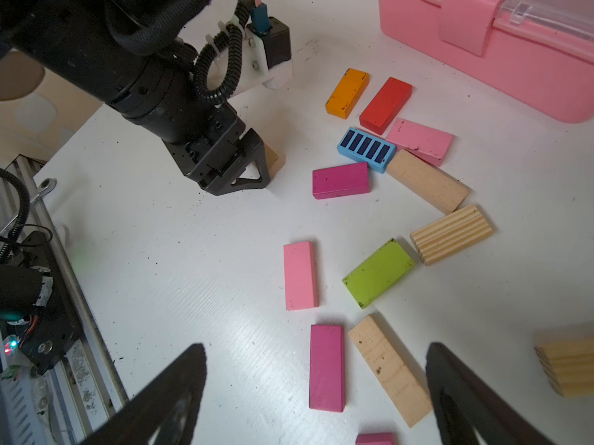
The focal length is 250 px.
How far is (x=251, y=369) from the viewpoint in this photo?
0.247 metres

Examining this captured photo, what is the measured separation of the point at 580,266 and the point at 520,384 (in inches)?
3.99

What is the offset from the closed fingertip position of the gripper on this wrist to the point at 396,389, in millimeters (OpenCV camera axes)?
(73, 75, 100)

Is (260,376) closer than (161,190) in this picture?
Yes

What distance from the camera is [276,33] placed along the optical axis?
206 millimetres

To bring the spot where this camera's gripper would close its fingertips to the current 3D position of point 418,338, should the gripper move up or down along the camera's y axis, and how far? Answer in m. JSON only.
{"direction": "down", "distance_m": 0.044}

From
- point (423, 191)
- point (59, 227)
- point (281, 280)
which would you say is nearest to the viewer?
point (423, 191)

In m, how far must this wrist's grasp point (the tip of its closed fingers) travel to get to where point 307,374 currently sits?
0.156

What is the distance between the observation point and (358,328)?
0.218m

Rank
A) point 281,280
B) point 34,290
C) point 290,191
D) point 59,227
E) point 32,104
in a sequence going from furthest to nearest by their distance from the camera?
point 32,104
point 59,227
point 34,290
point 290,191
point 281,280

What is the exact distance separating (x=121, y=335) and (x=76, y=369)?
0.214ft

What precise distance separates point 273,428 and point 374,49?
16.30 inches

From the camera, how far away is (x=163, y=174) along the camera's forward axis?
37.0 centimetres

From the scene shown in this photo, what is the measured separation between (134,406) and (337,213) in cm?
22.4

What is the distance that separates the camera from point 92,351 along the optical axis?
12.23 inches

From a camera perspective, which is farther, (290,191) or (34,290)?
(34,290)

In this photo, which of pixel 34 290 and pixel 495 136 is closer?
pixel 495 136

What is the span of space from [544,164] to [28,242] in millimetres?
661

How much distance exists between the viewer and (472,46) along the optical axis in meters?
0.231

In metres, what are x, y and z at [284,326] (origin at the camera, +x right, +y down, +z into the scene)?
(-0.012, 0.096, 0.250)

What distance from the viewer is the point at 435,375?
92 mm

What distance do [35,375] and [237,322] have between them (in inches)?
10.37

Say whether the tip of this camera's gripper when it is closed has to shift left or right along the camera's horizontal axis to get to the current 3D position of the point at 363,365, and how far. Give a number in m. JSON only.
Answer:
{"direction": "right", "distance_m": 0.053}

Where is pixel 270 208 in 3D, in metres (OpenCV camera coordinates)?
(-0.030, -0.016, 0.296)

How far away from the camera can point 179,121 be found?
0.214m

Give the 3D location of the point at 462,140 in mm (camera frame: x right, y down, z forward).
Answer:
(173, -80, 249)

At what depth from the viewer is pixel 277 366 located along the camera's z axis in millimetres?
240
